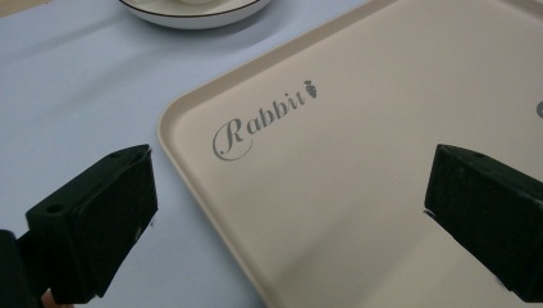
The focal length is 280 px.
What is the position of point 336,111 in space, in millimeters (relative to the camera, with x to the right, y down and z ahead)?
(52, -35, 223)

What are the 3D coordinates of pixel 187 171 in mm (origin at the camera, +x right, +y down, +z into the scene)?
(-59, 12, 195)

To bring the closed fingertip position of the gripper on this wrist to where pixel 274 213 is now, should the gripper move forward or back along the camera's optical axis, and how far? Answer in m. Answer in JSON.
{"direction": "forward", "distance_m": 0.068}

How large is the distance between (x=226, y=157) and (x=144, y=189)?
118 millimetres

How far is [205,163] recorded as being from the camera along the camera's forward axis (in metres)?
0.198

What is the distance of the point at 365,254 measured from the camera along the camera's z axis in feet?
0.548

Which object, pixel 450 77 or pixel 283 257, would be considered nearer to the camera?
pixel 283 257

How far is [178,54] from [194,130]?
0.094 metres

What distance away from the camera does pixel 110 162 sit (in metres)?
0.079

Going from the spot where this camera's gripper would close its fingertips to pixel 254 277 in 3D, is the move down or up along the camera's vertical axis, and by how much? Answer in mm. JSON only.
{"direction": "down", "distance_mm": 65}

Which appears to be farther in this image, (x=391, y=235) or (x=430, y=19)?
(x=430, y=19)

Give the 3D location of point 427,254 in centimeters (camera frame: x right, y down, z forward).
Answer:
(9.4, 6.1, 16.7)

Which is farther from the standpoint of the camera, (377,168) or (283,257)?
(377,168)

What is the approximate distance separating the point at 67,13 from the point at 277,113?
10.46 inches

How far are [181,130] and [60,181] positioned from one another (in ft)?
0.294

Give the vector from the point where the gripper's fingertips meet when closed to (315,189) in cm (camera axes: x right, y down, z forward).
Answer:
(2.0, 2.2, 7.7)

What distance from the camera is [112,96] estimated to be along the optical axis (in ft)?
0.772

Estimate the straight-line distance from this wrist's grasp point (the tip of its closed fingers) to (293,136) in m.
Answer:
0.100

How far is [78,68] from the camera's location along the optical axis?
0.831 feet

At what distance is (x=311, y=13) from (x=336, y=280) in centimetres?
25.9

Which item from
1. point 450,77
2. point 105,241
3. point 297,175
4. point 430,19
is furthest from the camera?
point 430,19

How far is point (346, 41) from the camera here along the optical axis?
266mm

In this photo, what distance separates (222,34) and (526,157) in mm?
275

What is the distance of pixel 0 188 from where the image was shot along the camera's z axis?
19.2 centimetres

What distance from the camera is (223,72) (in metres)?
0.228

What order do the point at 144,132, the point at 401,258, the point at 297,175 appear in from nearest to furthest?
the point at 401,258
the point at 297,175
the point at 144,132

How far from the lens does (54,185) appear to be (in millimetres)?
193
